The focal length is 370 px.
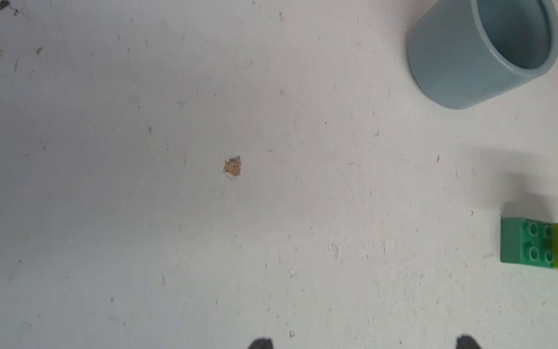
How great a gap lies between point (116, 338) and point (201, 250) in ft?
0.168

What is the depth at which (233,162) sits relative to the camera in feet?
0.729

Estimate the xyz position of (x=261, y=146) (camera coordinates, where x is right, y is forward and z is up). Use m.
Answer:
(-0.008, 0.227, 0.016)

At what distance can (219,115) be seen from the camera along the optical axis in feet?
0.732

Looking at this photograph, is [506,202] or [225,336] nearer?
[225,336]

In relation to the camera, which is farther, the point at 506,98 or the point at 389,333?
the point at 506,98

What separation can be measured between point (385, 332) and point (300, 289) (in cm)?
6.3

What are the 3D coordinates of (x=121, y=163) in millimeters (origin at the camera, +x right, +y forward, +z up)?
(-79, 209, 6)

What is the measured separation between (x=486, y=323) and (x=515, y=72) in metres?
0.167

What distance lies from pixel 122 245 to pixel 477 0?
26.1 centimetres

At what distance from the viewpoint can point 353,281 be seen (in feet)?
0.758

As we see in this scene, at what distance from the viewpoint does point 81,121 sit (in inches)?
8.13

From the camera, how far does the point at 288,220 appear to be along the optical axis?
0.741 feet

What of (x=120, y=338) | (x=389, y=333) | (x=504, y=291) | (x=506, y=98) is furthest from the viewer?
(x=506, y=98)

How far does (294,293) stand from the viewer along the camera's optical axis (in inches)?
8.74

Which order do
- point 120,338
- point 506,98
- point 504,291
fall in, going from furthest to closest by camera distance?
point 506,98
point 504,291
point 120,338

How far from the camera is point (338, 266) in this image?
23.0 cm

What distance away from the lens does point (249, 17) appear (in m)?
0.235

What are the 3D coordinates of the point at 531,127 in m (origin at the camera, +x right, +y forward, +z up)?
(0.221, 0.285, 0.038)

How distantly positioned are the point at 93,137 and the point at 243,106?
3.06 inches

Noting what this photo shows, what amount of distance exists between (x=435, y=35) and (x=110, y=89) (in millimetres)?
196

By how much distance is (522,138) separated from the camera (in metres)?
0.281

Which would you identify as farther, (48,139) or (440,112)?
(440,112)
